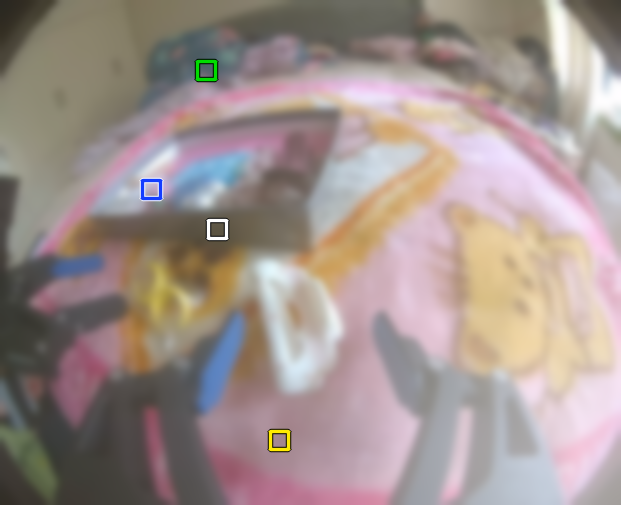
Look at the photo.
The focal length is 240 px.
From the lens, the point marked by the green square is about 90cm away.
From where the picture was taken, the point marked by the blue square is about 21cm away.
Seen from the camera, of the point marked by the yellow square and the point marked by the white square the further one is the point marked by the white square.
